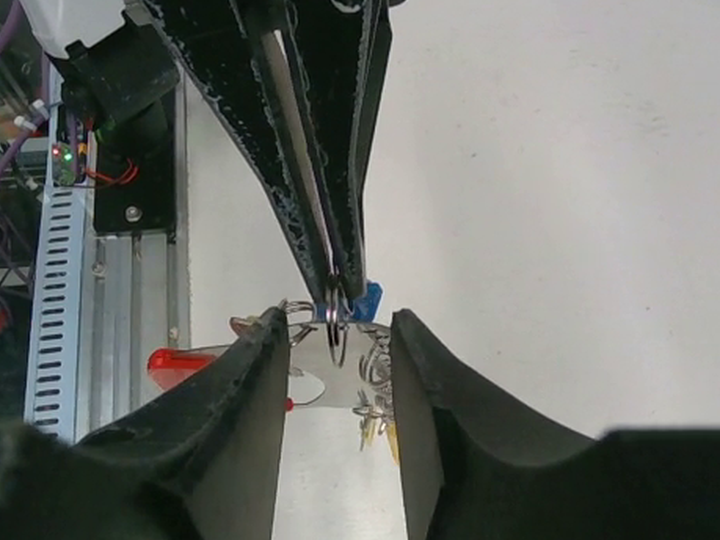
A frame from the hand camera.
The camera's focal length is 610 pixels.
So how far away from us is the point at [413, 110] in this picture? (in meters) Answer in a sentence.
The point at [413, 110] lies at roughly 0.604 m from the camera.

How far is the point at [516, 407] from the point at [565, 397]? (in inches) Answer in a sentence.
The Euclidean distance from the point at [516, 407] to the point at [565, 397] measures 17.8 in.

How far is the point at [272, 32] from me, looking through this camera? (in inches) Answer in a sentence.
Looking through the camera, the point at [272, 32] is about 4.6 in away.

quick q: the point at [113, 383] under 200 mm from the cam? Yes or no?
No

